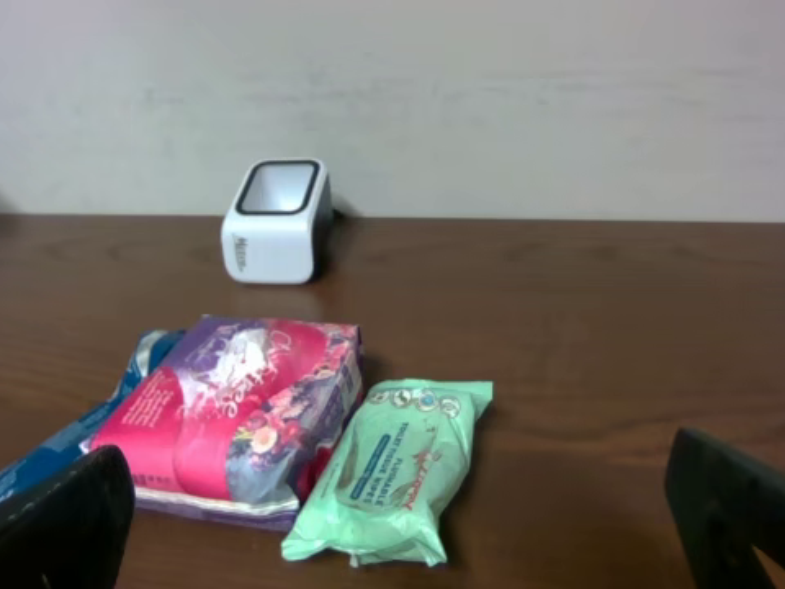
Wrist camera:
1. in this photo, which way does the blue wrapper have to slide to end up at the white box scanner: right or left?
right
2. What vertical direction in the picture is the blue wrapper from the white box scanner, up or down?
down
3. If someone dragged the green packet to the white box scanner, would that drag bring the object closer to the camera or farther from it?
farther
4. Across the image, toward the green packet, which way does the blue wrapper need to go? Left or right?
right
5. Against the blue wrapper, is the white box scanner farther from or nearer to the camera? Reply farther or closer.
farther
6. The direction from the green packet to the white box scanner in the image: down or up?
up
